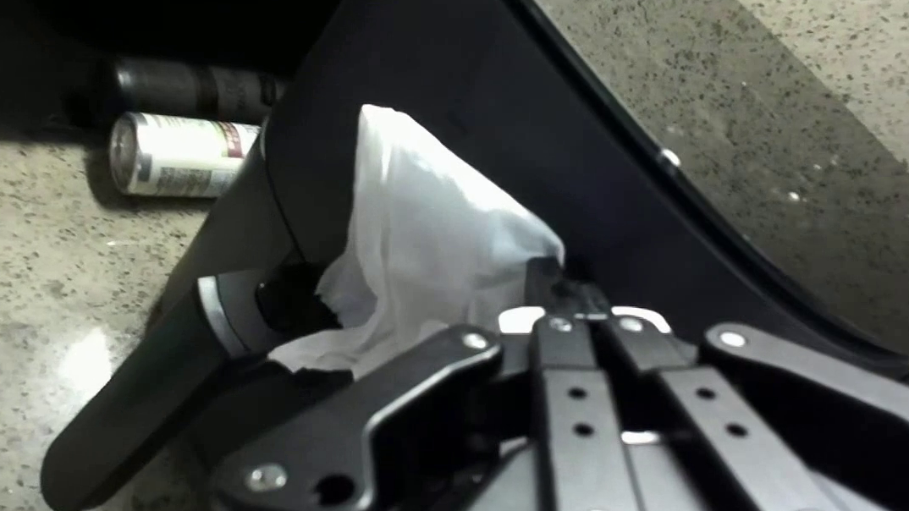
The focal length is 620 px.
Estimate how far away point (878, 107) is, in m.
0.361
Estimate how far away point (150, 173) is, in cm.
38.7
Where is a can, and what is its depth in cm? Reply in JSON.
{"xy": [174, 155], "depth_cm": 39.5}
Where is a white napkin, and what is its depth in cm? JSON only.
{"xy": [426, 273], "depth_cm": 17.3}
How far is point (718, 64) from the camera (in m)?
0.420
